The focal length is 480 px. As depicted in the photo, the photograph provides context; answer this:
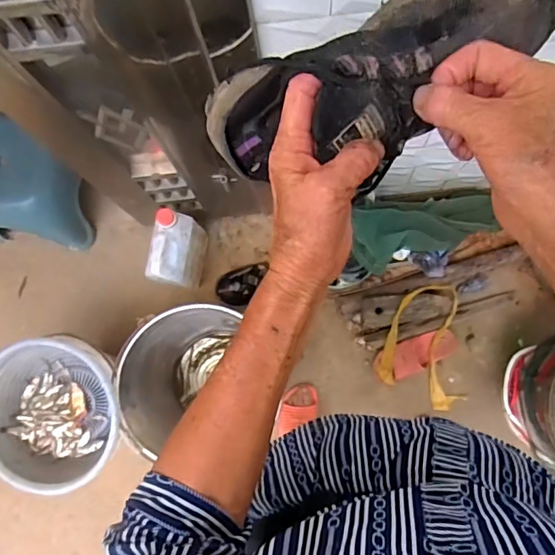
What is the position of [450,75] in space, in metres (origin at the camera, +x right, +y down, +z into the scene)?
(0.099, -0.114, 0.276)

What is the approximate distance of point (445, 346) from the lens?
1.16m

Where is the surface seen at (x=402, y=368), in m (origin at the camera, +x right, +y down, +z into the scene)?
(0.308, 0.223, 1.140)

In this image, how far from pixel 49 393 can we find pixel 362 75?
100.8 cm

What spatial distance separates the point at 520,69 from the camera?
0.26 metres

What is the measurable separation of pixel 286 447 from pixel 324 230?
0.820 ft

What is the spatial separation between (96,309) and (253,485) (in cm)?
103.3

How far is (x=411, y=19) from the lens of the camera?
27.8 centimetres

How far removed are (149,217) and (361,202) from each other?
50.0 cm

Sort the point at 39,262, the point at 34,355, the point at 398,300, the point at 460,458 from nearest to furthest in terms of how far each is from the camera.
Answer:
the point at 460,458 < the point at 34,355 < the point at 398,300 < the point at 39,262

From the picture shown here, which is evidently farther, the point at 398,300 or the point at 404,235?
the point at 398,300

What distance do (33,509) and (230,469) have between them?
47.07 inches

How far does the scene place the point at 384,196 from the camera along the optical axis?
1.18 m

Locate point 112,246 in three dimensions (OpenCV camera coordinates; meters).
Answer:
(-0.417, -0.075, 1.272)

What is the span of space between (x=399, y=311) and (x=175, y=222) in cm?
55.7

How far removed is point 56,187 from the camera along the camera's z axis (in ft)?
3.65

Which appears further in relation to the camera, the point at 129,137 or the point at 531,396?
the point at 531,396

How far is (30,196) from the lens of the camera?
110.5cm

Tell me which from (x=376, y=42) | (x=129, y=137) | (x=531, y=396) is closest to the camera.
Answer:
(x=376, y=42)

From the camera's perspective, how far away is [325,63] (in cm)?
27.3

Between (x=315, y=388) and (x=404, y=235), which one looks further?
(x=315, y=388)

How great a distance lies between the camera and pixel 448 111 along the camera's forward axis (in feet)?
0.84

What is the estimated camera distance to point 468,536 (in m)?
0.25
